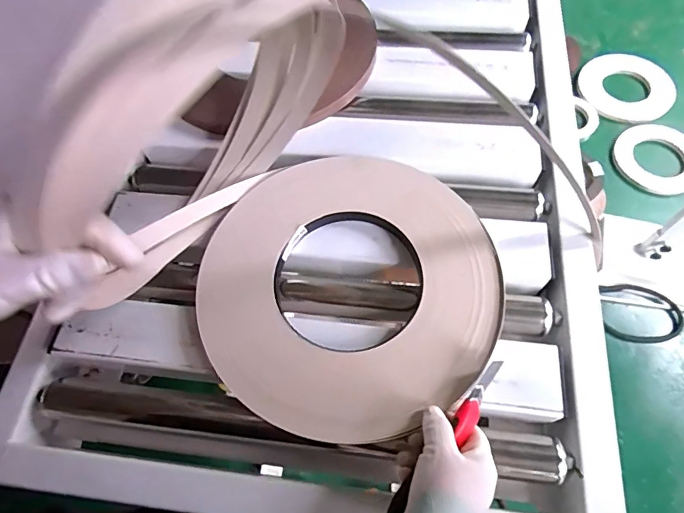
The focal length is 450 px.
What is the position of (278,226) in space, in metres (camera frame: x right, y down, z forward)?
(-0.082, -0.039, 0.581)

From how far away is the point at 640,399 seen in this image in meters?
1.349

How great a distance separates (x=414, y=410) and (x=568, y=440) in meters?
0.176

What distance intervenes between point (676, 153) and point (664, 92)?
0.937 feet

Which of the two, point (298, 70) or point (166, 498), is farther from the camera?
point (298, 70)

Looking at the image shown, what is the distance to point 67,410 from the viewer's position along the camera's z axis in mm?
536

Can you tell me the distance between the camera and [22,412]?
0.544 metres

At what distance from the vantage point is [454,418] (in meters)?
0.447

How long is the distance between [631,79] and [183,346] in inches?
80.00

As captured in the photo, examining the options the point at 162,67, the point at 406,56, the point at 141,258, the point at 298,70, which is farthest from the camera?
the point at 406,56

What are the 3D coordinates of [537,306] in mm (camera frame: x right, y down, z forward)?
(242, 62, 555)

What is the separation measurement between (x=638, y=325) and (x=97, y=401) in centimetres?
151.0

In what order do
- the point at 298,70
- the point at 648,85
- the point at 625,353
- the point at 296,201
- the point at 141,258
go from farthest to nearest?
the point at 648,85
the point at 625,353
the point at 296,201
the point at 298,70
the point at 141,258

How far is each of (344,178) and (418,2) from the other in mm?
415

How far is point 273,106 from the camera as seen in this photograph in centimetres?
58.9

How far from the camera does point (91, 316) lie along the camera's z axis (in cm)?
55.8

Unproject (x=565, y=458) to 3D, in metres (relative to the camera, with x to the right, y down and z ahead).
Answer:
(0.238, 0.215, 0.478)

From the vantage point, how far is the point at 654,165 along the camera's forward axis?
1.640 meters

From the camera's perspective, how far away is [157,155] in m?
0.685

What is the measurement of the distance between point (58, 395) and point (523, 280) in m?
0.597

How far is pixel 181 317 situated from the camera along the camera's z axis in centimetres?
56.0

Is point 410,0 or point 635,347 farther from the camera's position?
point 635,347

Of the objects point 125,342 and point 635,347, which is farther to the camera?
point 635,347
